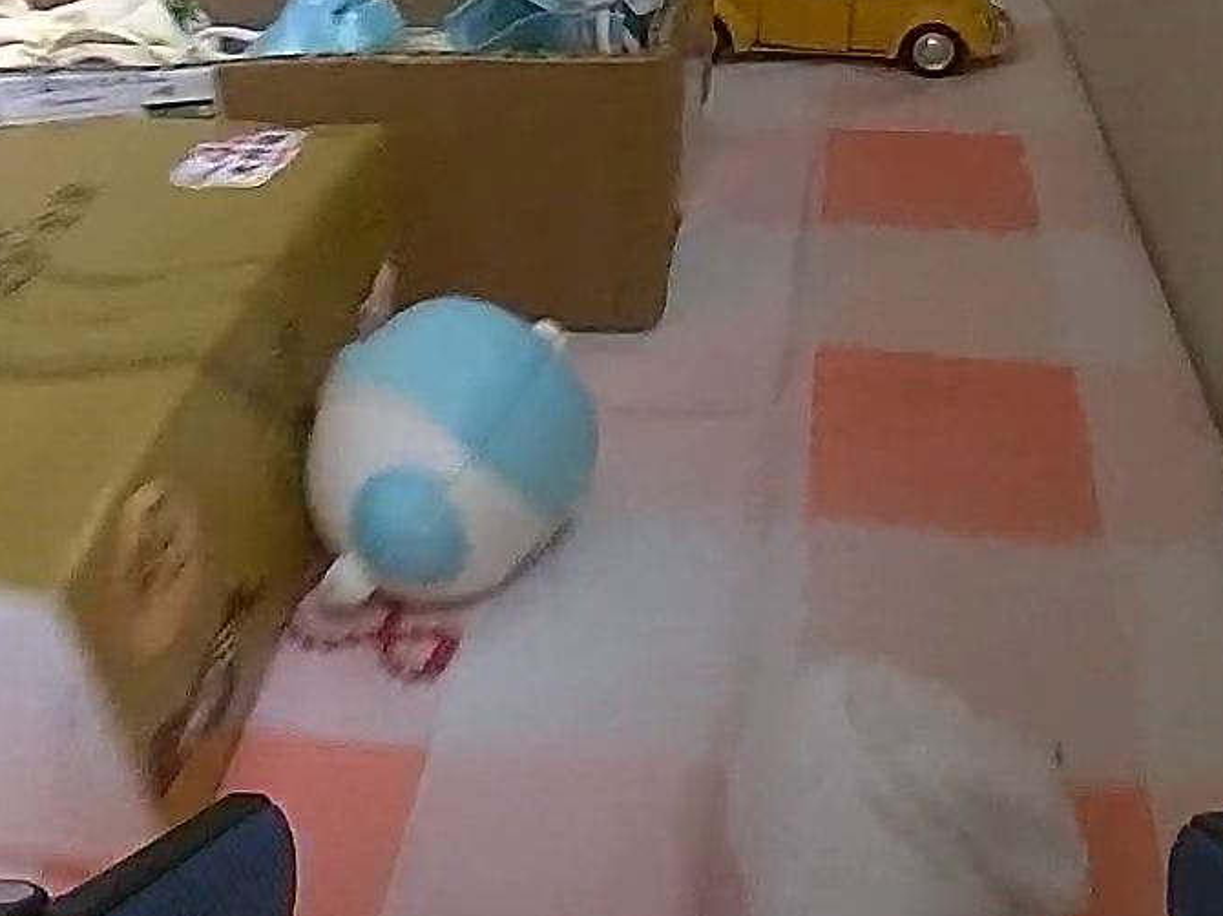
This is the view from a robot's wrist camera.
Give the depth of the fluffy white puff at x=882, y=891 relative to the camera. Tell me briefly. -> Looks like 5.5 inches.
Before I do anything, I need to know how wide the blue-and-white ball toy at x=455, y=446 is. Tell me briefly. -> 1.9 inches
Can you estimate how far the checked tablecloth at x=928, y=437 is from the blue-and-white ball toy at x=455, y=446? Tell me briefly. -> Somewhere around 3.9 inches.
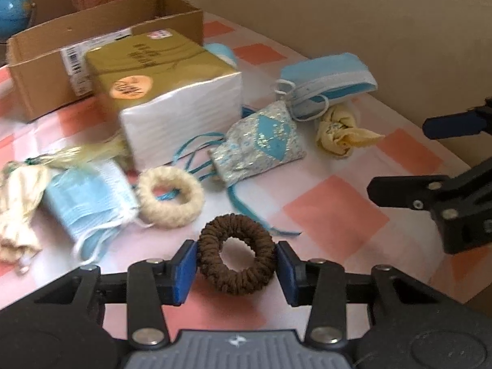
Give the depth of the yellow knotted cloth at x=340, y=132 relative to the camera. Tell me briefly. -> Looks like 8.9 inches.
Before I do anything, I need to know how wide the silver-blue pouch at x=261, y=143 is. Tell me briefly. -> 1.6 inches
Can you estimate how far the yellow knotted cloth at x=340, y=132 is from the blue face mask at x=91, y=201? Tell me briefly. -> Somewhere around 7.3 inches.
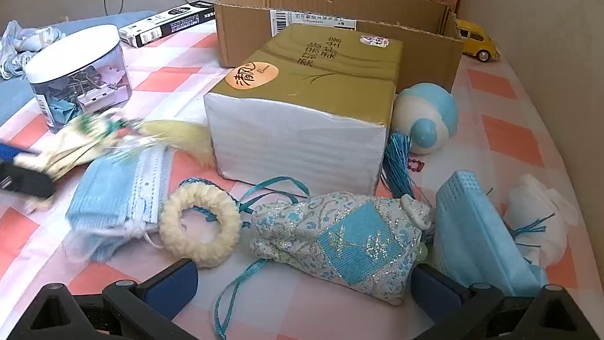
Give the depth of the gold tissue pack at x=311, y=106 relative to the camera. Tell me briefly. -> Looks like 6.0 inches.
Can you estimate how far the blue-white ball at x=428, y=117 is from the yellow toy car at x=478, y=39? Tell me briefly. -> Somewhere around 10.8 inches.
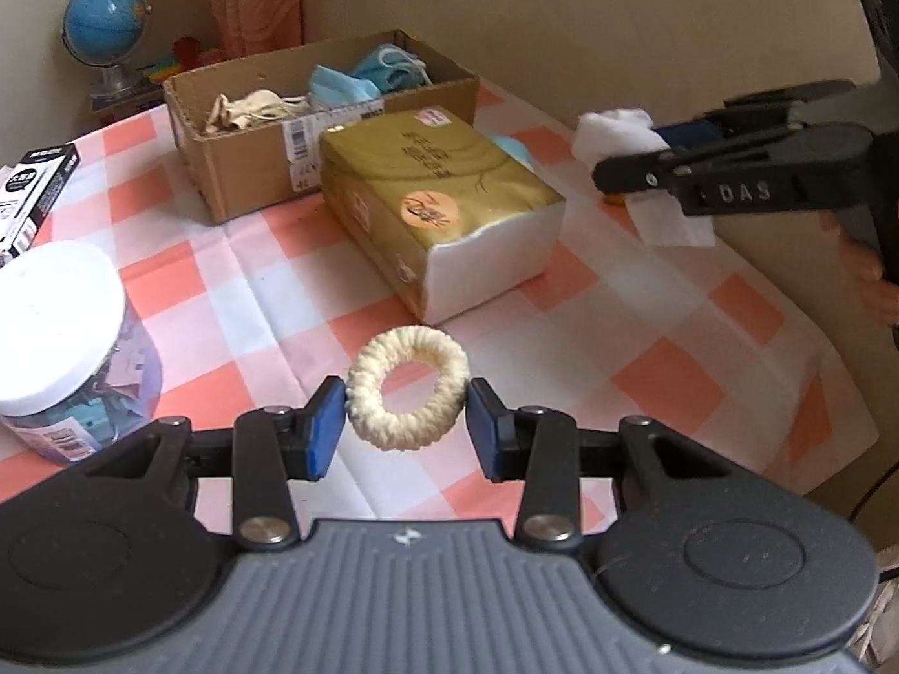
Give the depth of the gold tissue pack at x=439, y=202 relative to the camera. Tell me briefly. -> Looks like 9.7 inches.
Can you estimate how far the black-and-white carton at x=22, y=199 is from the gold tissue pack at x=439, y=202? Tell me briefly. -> Somewhere around 13.9 inches.
